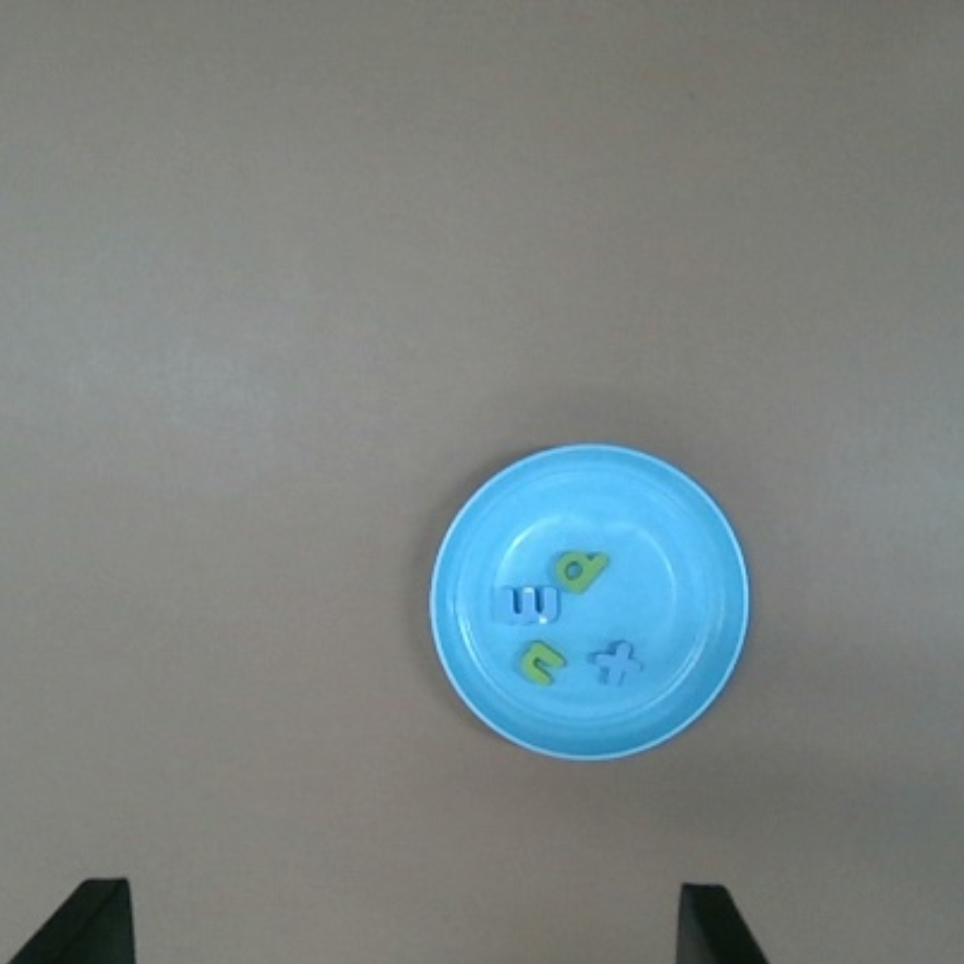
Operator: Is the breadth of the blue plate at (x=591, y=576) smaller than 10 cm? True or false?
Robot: False
